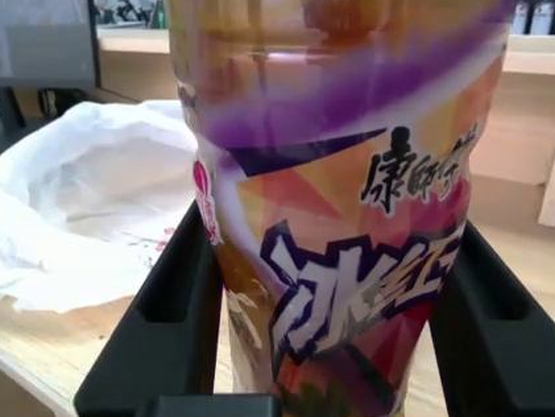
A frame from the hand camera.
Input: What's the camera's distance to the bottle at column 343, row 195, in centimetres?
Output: 6.8
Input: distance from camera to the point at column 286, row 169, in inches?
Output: 2.7
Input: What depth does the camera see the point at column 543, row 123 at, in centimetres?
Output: 50.7
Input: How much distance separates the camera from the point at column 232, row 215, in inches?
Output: 3.1
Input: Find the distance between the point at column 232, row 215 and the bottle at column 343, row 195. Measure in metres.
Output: 0.021
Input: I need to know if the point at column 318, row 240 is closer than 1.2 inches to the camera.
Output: No.
